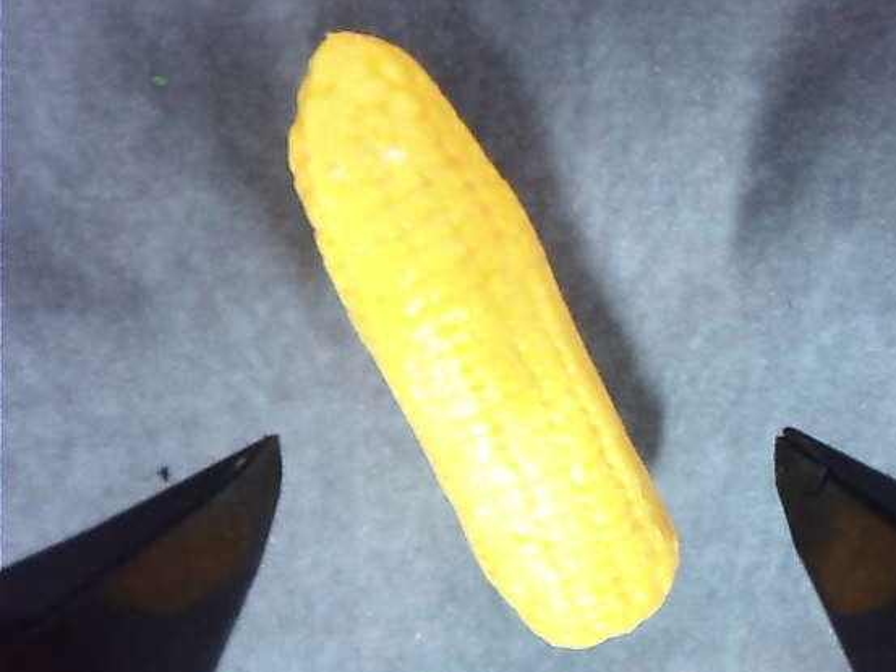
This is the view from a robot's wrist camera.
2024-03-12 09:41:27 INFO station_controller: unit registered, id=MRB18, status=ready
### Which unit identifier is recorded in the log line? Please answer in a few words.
MRB18

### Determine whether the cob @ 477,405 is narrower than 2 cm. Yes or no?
no

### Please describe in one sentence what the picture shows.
A yellow ear of corn lies diagonally on a greyish-blue cloth-like surface, with the two dark fingers of a gripper visible at the lower left and right edges.

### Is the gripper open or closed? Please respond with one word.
Open

